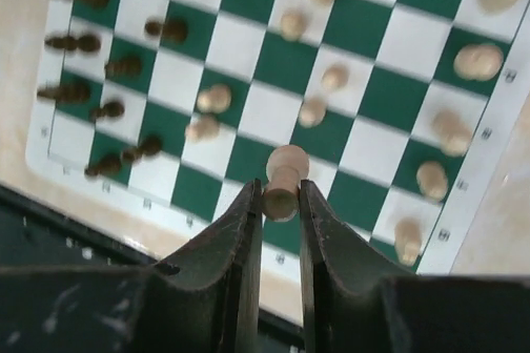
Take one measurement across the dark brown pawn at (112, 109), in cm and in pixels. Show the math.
Real size ≈ 2.6 cm
Opposite edges: (90, 113), (124, 107)
Apparent size = √((124 − 90)² + (113 − 107)²) = 35 px
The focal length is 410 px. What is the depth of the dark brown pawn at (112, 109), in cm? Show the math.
Depth = focal length × real size ÷ apparent size = 410 × 2.6 ÷ 35 = 30.5 cm
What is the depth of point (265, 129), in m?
0.286
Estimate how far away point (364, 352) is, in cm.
4.7
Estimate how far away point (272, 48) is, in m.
0.275
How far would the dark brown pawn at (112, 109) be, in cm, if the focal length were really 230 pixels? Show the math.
Depth = focal length × real size ÷ apparent size = 230 × 2.6 ÷ 35 = 17.1 cm
